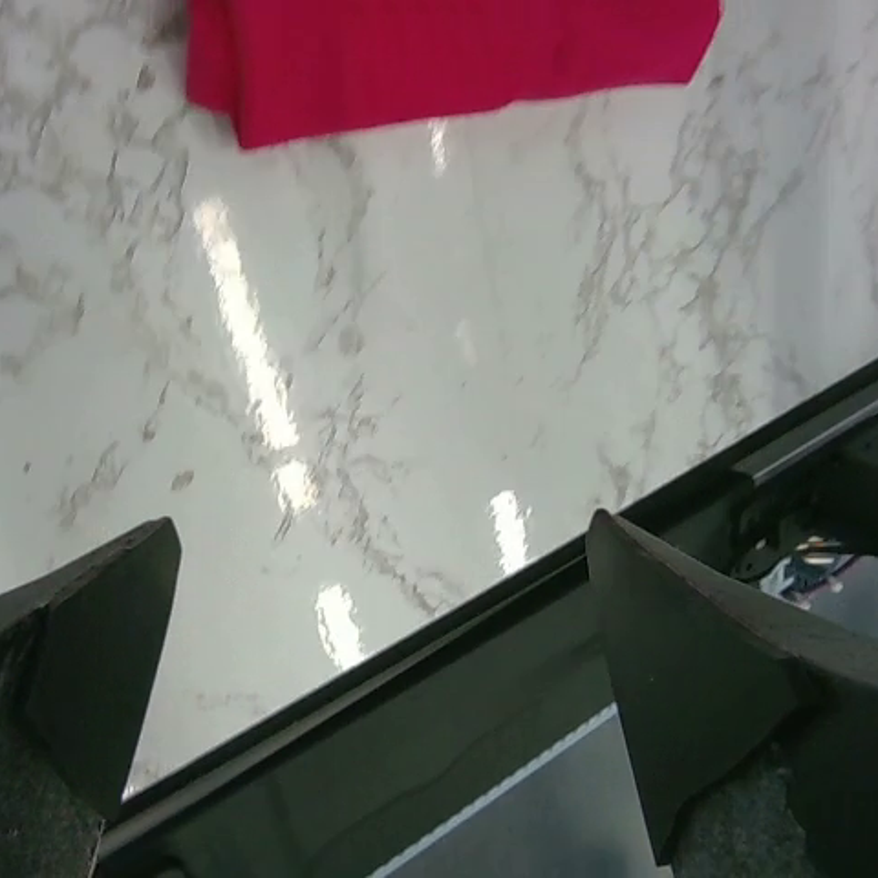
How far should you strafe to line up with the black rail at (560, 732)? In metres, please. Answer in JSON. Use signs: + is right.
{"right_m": 0.118}

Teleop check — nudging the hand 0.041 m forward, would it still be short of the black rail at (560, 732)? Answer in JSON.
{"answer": true}

